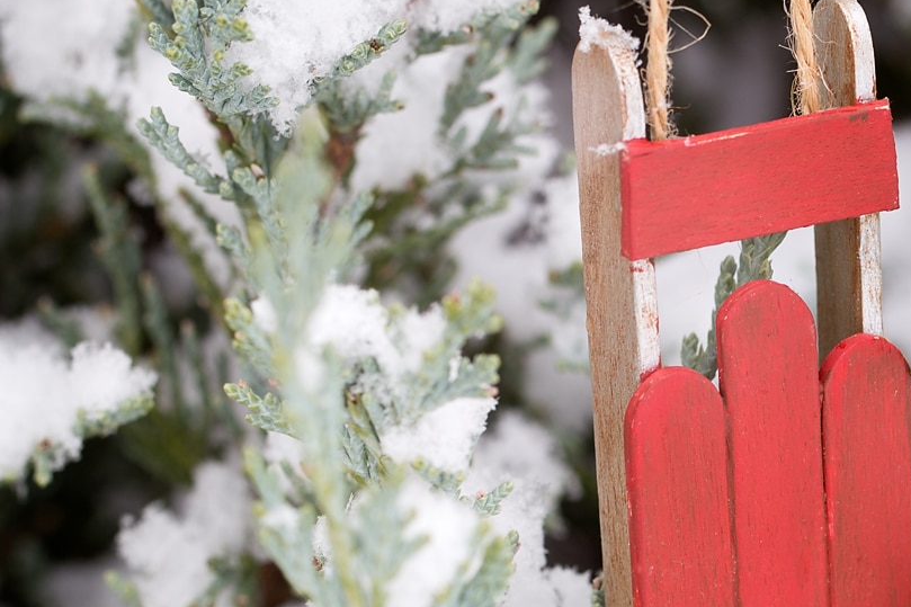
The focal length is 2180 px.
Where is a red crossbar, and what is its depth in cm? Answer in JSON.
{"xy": [757, 180], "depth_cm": 20.3}
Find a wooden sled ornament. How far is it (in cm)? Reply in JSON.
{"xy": [757, 603], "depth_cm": 20.7}
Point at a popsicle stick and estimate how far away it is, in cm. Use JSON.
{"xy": [609, 390], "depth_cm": 20.6}
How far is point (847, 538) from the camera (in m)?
0.212
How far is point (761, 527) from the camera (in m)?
0.207
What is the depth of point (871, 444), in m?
0.212
